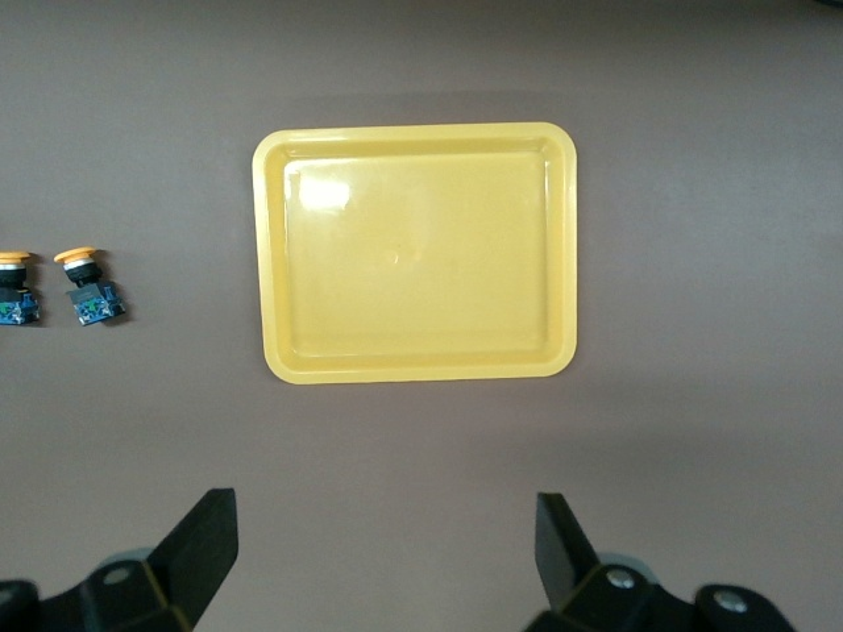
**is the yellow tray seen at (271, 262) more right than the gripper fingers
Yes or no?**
No

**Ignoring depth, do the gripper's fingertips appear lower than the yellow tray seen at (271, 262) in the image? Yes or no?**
Yes.

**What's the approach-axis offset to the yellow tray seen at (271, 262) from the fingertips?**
38.5 centimetres more.

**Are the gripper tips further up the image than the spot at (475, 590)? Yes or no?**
Yes.

